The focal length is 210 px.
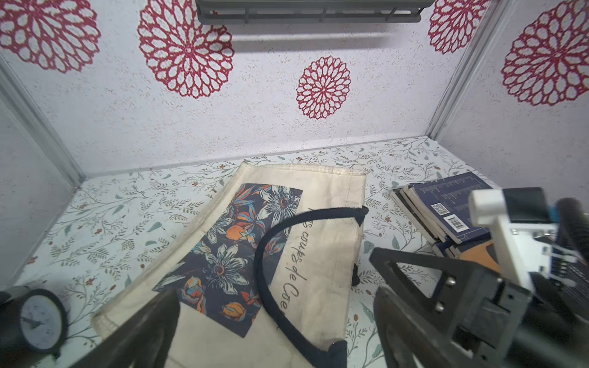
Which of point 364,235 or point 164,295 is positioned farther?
point 364,235

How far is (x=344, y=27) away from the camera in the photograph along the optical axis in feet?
1.71

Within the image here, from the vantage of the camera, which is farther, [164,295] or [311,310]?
[311,310]

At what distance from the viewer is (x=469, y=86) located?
2.209ft

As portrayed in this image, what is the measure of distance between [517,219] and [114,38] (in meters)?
0.68

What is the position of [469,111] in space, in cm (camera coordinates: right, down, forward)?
(63.2, -22.1, 68.7)

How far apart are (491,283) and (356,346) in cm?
22.7

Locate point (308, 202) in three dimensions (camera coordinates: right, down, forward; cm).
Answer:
(5.0, 3.6, 37.8)

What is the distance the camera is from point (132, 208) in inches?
19.13

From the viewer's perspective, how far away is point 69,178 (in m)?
0.56

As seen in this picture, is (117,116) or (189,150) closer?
(117,116)

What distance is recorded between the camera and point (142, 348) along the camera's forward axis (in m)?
0.07

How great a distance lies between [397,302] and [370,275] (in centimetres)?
34.1

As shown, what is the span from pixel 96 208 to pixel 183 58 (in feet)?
1.28

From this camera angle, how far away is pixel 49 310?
11.84 inches

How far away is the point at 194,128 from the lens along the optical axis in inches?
23.24

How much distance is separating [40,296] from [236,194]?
0.31m

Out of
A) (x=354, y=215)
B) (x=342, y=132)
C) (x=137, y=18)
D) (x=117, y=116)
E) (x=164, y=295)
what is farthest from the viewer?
(x=342, y=132)

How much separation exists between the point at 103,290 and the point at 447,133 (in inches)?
42.14

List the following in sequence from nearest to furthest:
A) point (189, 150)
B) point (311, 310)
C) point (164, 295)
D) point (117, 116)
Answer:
point (164, 295) → point (311, 310) → point (117, 116) → point (189, 150)

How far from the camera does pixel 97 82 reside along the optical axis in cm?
47.0

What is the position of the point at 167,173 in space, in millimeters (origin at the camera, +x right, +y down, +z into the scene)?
(-315, -24, 580)

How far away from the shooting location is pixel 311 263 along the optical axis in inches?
12.51
